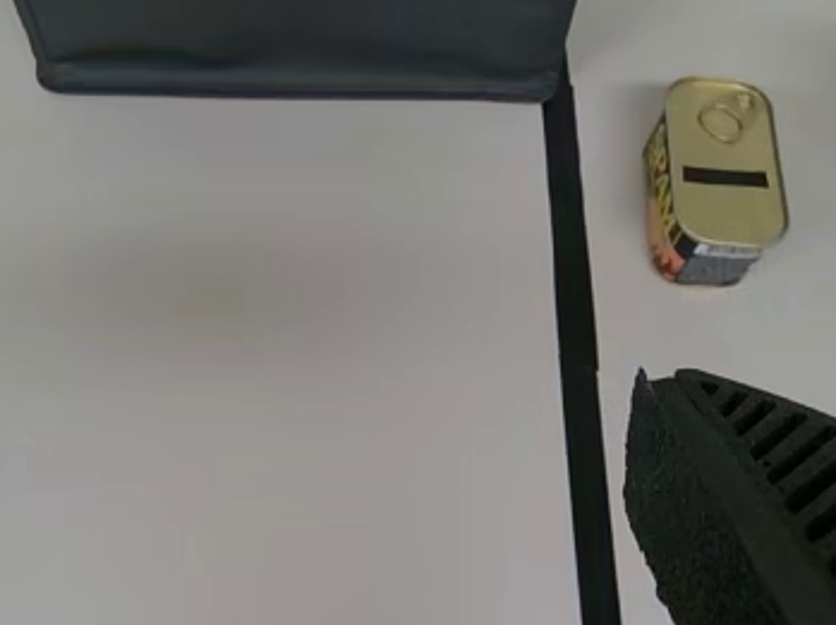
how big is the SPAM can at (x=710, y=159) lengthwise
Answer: 10.7 cm.
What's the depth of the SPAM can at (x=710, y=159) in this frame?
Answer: 47.1 cm.
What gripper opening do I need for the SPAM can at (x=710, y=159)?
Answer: 6.4 cm.
